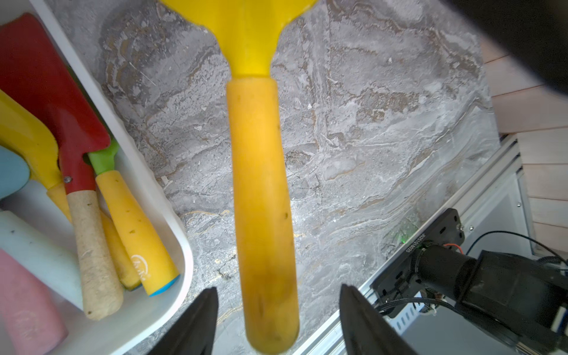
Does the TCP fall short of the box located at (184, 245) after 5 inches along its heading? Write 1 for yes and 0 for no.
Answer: 0
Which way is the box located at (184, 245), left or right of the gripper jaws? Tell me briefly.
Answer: left
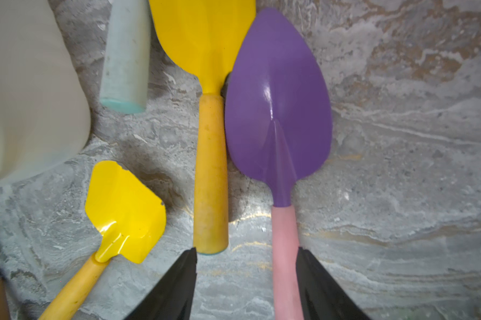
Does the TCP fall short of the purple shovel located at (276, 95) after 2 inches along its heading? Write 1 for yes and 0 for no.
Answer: 1
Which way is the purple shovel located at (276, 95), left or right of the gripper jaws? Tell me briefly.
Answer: right
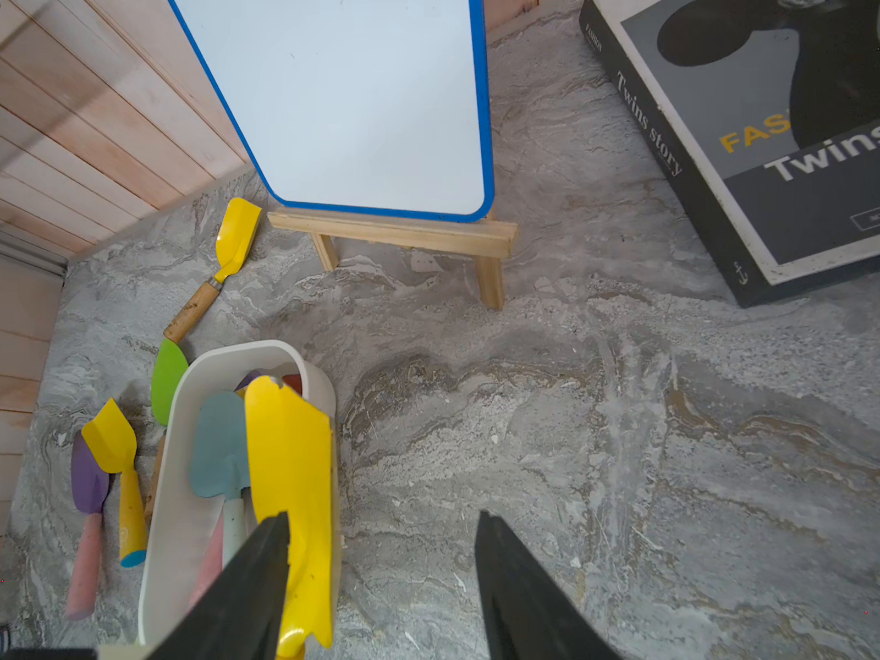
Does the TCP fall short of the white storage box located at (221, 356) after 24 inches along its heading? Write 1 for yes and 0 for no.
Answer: 0
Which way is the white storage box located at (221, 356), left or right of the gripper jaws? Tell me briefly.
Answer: left
